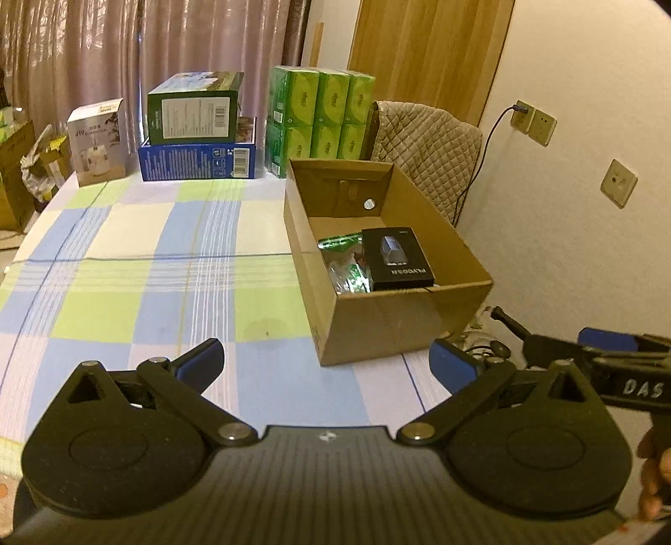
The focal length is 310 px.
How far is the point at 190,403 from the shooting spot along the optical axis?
6.8 cm

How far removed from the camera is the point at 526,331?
0.515m

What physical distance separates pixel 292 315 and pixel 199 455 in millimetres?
395

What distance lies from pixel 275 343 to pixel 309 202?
308 millimetres

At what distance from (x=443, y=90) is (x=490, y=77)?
0.199 m

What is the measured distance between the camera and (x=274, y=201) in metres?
0.653

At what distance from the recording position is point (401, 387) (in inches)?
14.74

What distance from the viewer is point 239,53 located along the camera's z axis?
1.261 meters

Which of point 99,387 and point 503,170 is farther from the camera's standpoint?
point 503,170

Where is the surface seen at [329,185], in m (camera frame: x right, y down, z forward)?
(0.003, -0.154, 0.587)

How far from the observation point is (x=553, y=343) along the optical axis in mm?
144

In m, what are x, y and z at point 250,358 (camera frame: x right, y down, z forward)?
(-0.098, 0.117, 0.377)

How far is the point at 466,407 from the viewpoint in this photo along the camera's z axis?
0.219 ft

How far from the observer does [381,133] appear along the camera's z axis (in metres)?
0.822

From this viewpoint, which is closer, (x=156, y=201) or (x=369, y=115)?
(x=156, y=201)

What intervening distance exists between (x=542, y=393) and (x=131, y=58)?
1798 mm

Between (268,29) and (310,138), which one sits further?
(268,29)

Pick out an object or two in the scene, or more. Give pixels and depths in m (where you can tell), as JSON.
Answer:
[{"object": "white carton", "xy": [96, 142], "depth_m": 0.541}, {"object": "black product box", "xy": [396, 258], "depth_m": 0.409}, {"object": "open cardboard box", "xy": [402, 323], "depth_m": 0.356}, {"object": "green-and-clear plastic packet", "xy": [344, 262]}]
